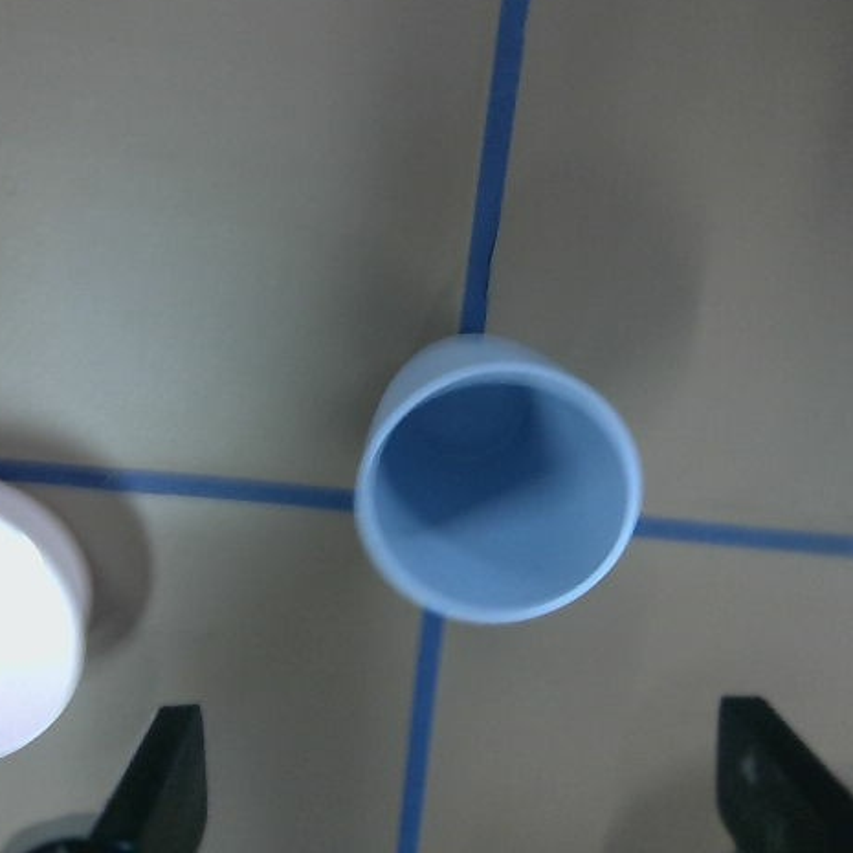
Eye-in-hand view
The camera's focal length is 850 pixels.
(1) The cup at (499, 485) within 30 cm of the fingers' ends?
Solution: yep
